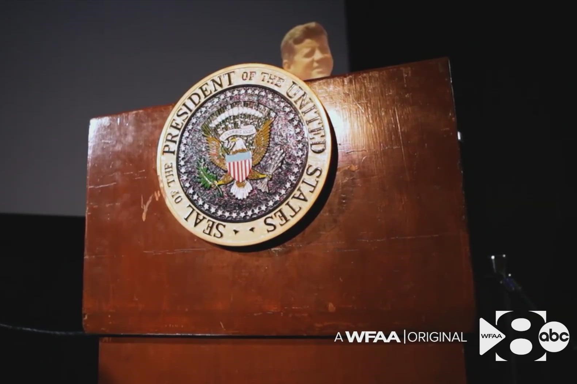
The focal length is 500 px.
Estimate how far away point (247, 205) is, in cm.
97.3
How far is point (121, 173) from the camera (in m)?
1.106
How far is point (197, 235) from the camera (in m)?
0.991
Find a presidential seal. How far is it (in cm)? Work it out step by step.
Location: (244, 154)
Opposite edges: (195, 234), (293, 75)
Apparent size = √((293 − 195)² + (234 − 75)²) = 187 px
Real size ≈ 37.0 cm
Depth = focal length × real size ÷ apparent size = 500 × 37.0 ÷ 187 = 98.9 cm
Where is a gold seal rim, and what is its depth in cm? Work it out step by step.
Location: (298, 185)
Opposite edges: (181, 224), (313, 89)
Apparent size = √((313 − 181)² + (224 − 89)²) = 189 px
Real size ≈ 35.9 cm
Depth = focal length × real size ÷ apparent size = 500 × 35.9 ÷ 189 = 95.0 cm
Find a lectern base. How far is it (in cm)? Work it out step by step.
Location: (278, 366)
Opposite edges: (101, 366), (464, 369)
Apparent size = √((464 − 101)² + (369 − 366)²) = 363 px
Real size ≈ 68.5 cm
Depth = focal length × real size ÷ apparent size = 500 × 68.5 ÷ 363 = 94.4 cm
